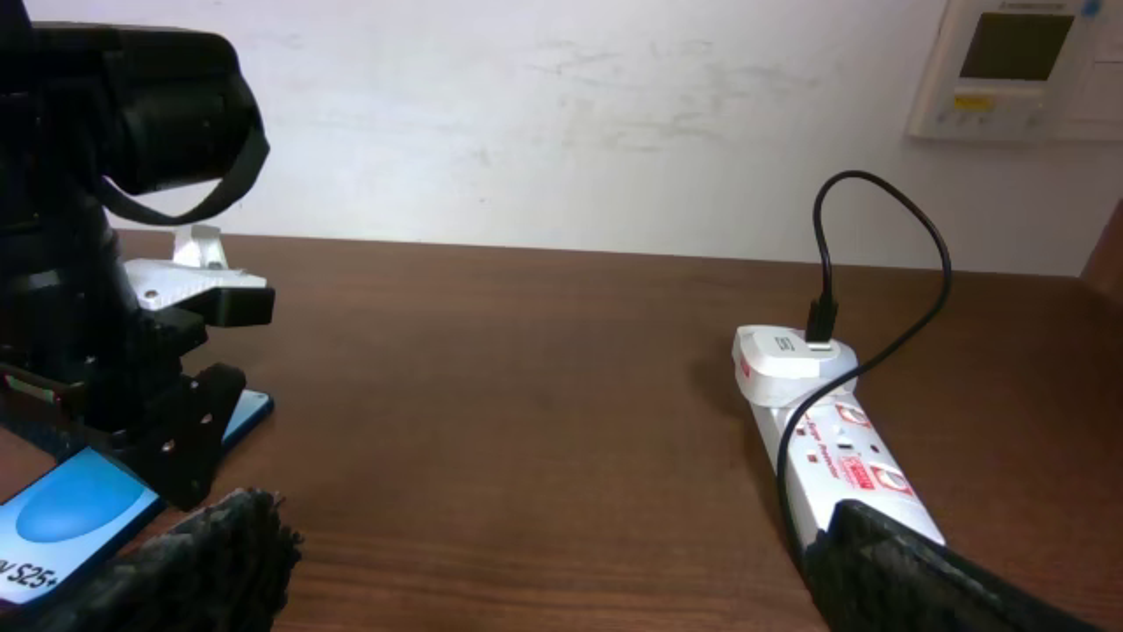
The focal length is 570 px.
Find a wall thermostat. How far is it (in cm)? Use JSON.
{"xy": [1011, 58], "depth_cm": 50.7}
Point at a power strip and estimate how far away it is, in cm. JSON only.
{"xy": [844, 467], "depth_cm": 31.2}
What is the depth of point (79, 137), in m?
0.21
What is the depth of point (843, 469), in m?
0.31
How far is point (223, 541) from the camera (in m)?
0.08
